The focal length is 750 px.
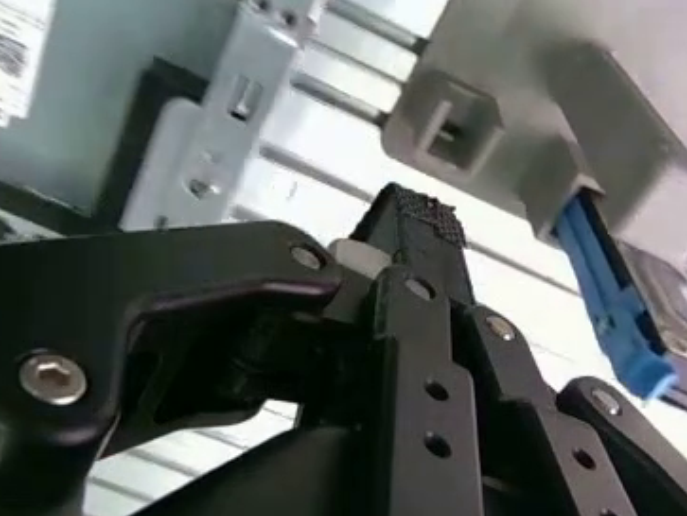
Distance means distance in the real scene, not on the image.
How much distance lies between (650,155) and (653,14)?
0.433 ft

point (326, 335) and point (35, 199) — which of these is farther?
point (35, 199)

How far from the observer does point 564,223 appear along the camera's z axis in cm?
33.3

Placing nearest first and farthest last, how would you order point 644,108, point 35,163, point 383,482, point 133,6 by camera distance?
point 383,482 < point 133,6 < point 35,163 < point 644,108

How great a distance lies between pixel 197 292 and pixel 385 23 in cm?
27.7

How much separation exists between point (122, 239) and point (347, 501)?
44 mm

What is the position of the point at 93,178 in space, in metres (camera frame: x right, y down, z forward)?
(-0.071, -0.022, 0.215)

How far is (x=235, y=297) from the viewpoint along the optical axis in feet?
0.324

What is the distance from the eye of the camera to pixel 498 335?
0.123 meters

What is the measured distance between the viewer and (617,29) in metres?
0.332

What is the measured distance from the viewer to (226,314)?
0.100 meters

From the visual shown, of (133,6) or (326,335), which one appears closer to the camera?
(326,335)

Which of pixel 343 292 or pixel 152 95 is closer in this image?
pixel 343 292

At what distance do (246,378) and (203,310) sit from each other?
16 mm

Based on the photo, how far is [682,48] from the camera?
333 mm

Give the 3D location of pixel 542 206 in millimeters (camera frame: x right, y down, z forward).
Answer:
(92, -24, 348)

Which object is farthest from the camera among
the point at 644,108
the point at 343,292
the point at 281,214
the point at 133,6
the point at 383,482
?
the point at 281,214

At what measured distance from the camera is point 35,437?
6.5cm

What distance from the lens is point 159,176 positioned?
0.658ft

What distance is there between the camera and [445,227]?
0.158m

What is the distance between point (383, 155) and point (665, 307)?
0.165 meters

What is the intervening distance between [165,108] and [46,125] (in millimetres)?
39

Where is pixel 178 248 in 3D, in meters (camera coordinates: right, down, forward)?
(-0.022, -0.001, 0.101)
